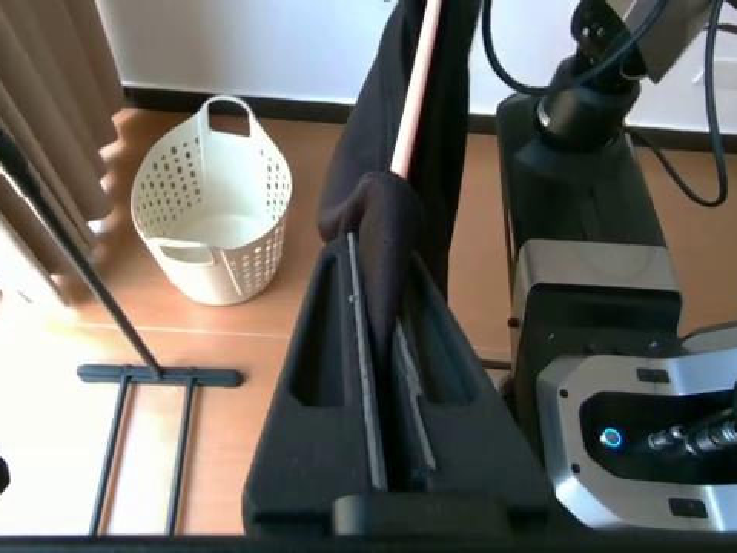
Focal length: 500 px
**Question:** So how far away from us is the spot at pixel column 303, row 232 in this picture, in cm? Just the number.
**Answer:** 150.2

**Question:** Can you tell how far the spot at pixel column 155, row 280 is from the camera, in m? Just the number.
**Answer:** 1.367

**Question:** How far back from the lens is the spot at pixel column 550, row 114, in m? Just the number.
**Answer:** 0.549

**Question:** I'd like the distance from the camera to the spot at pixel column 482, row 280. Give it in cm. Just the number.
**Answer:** 147.9

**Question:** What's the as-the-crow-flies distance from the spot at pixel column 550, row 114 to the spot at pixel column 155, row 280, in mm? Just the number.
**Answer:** 1157

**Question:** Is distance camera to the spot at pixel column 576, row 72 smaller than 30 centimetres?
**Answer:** No.

